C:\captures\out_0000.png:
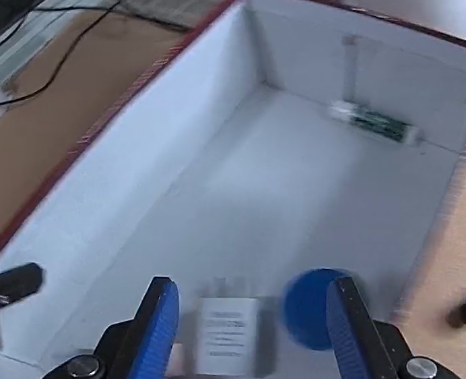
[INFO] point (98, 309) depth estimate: 27.5 centimetres
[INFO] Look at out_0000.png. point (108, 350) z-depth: 8.7 centimetres
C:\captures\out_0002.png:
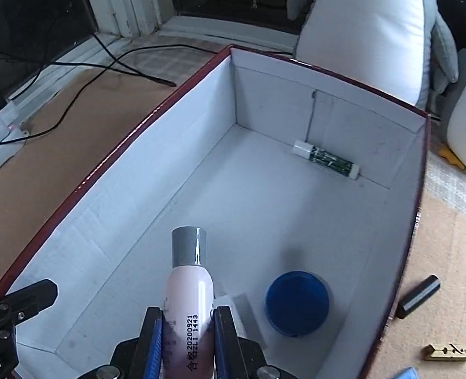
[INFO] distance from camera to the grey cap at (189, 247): 12.2 centimetres
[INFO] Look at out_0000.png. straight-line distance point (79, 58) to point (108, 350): 44.1 centimetres
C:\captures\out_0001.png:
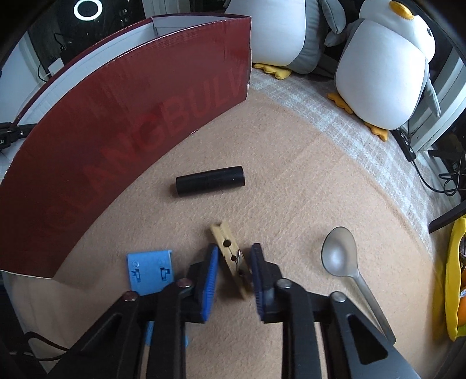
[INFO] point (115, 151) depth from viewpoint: 11.0 centimetres
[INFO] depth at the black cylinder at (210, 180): 13.4 centimetres
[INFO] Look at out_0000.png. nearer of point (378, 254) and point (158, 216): Point (378, 254)
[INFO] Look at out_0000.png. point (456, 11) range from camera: 27.7 centimetres
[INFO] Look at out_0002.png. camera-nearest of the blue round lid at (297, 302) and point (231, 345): Point (231, 345)
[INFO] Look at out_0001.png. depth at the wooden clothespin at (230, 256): 12.0 centimetres
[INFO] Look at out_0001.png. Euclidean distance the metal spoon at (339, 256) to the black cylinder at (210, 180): 11.6 centimetres
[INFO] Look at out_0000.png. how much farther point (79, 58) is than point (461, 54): 23.1 centimetres
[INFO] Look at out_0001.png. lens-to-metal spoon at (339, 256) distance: 11.6 centimetres
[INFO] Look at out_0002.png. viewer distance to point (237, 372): 7.4 centimetres
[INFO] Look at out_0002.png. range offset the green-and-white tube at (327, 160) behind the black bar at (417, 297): 8.7 centimetres
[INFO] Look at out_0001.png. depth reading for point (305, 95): 20.0 centimetres
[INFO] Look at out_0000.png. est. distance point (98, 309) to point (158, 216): 8.3 centimetres
